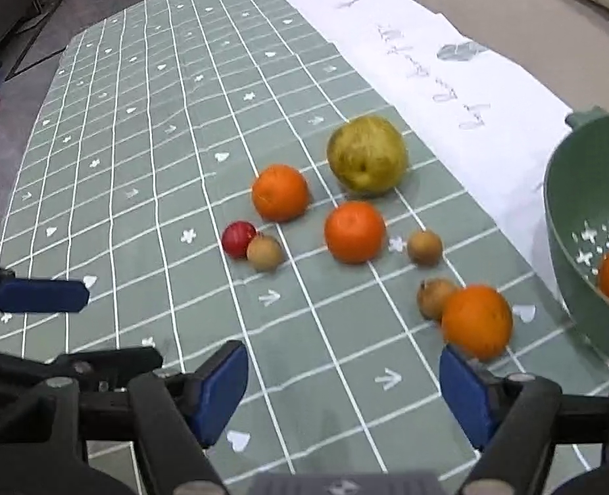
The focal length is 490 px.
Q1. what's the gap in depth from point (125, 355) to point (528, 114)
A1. Roughly 215 millimeters.

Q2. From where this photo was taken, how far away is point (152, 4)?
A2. 908 millimeters or so.

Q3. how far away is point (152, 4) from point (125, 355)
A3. roughly 930 millimeters

